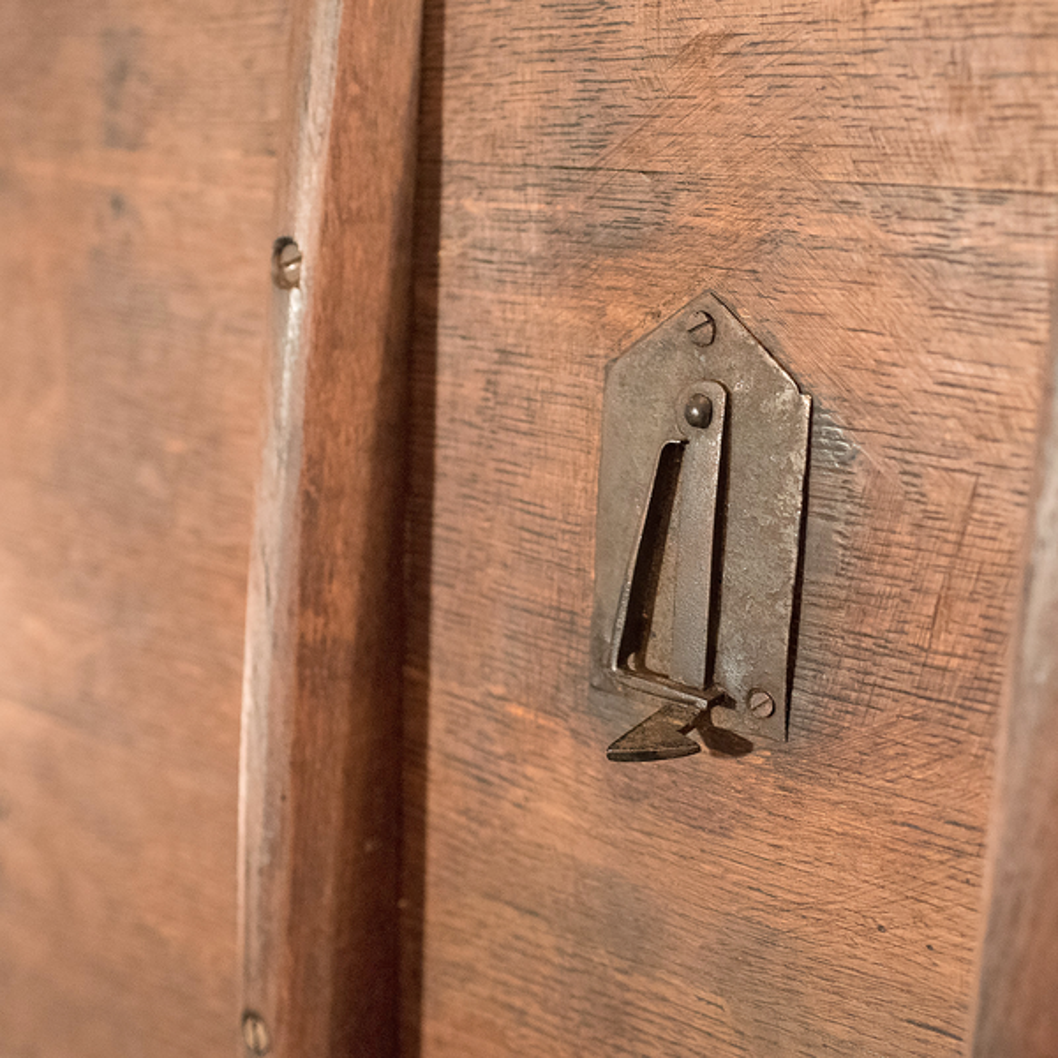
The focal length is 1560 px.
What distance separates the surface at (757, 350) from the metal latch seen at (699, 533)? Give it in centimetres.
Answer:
4.5 cm
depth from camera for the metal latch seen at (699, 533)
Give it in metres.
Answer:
0.364 m
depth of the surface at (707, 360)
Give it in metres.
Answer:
0.364 m
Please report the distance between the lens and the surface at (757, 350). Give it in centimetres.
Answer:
35.7 cm
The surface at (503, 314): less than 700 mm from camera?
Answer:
yes
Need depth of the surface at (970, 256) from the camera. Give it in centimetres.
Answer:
33.3 cm
